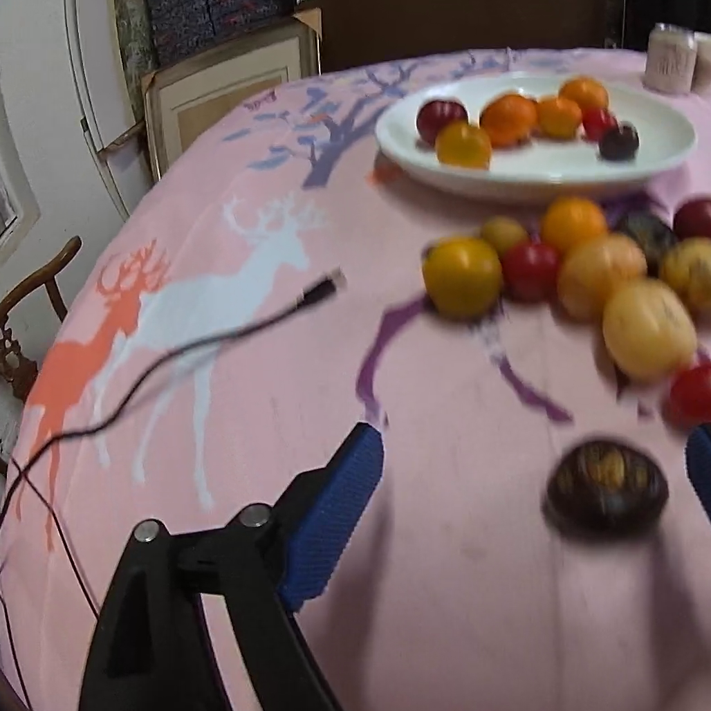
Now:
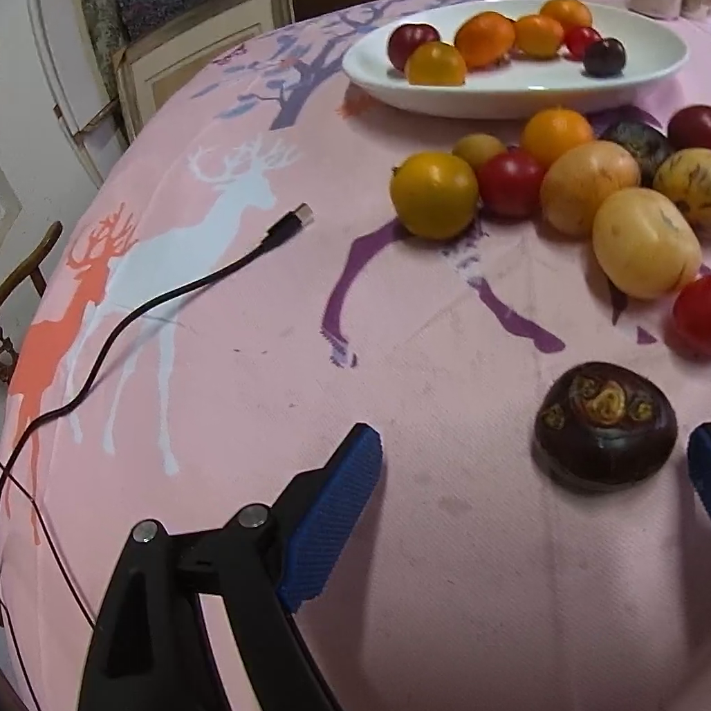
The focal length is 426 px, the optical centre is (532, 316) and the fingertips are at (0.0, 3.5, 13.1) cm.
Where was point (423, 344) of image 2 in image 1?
[449, 411]
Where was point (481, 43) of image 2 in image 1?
[505, 123]
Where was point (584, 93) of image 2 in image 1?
[599, 184]
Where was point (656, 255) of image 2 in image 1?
[657, 344]
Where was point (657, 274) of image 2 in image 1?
[657, 360]
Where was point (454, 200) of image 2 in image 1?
[480, 283]
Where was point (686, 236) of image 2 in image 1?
[684, 326]
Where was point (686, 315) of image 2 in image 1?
[681, 396]
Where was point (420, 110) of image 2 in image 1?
[448, 189]
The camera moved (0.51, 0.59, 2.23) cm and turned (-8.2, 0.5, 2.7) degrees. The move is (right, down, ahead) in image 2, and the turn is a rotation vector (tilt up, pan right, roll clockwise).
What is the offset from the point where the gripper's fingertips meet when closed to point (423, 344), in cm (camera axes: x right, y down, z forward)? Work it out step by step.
Match in image 1: (449, 411)
Lens distortion: small
Corrected for the turn = (449, 411) rotated by (8.2, -0.5, -2.7) degrees = (450, 352)
Disparity in x = 450 - 423 = 27 px
Pixels from centre = 450 - 532 = -82 px
Depth = (focal length * move right - pixels from centre * move ahead) / disparity = (426 * 0.51 - (-82) * 2.23) / 27 = (217.26 - (-182.86)) / 27 = 400.12 / 27 = 14.8 cm
Right of the camera = (x - centre x) * depth / focal length = (423 - 532) * 14.8 / 426 = -3.8 cm
Down from the camera = (y - centre y) * depth / focal length = (344 - 316) * 14.8 / 426 = 1.0 cm
From the fingertips = (right, down, depth) - fingertips = (-3.8, 1.0, 14.8) - (0.0, 3.5, 13.1) = (-3.8, -2.5, 1.7) cm
Between the fingers? no
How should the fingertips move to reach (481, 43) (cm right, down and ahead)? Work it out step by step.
Match in image 1: (505, 123)
Lens distortion: too large to triangulate
Depth by eye ~ 25.4 cm
Right of the camera ~ -3.6 cm
Down from the camera ~ -19.3 cm
From the fingertips = (right, down, depth) - fingertips = (-3.6, -19.3, 25.4) - (0.0, 3.5, 13.1) = (-3.6, -22.8, 12.3) cm
Between the fingers? no
